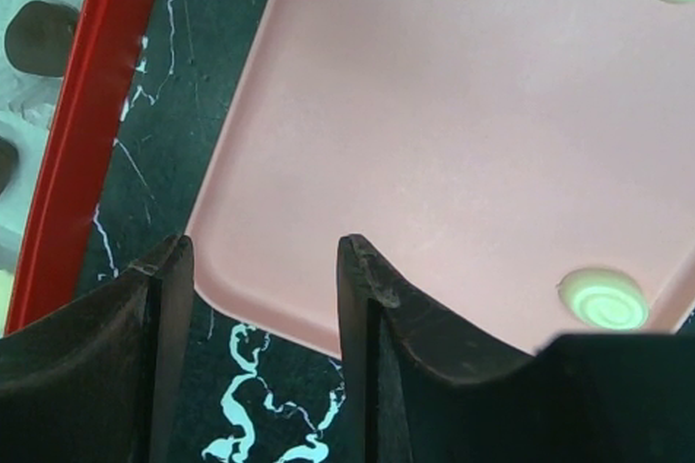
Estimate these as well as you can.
Prompt: Counting pixel columns from the left edge, does the pink tray near (527, 121) come after the middle column?
Response: yes

Prompt: If the robot shifts sideways to the camera's right, does it go away from or toward the pink tray near (527, 121)?
Response: toward

